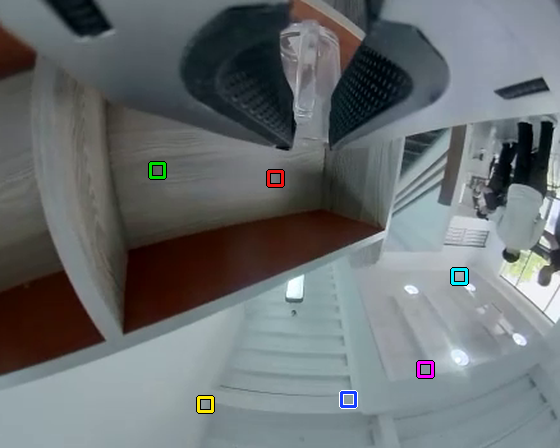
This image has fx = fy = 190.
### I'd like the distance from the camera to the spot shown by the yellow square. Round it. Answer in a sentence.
The spot shown by the yellow square lies at roughly 102 cm from the camera.

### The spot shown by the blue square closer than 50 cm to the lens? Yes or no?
no

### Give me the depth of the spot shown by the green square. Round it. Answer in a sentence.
The distance between the lens and the spot shown by the green square is 19 cm.

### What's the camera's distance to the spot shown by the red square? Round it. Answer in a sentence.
The estimated depth of the spot shown by the red square from the camera is 28 cm.

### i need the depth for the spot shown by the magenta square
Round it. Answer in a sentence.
Looking through the camera, the spot shown by the magenta square is about 197 cm away.

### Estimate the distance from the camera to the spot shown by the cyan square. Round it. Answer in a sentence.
The spot shown by the cyan square appears at a camera distance of 418 cm.

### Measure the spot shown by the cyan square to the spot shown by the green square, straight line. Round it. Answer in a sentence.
The estimated distance from the spot shown by the green square to the spot shown by the cyan square is 697 cm.

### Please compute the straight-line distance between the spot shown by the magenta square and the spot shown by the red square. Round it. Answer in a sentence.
A straight line from the spot shown by the magenta square to the spot shown by the red square would be 362 cm long.

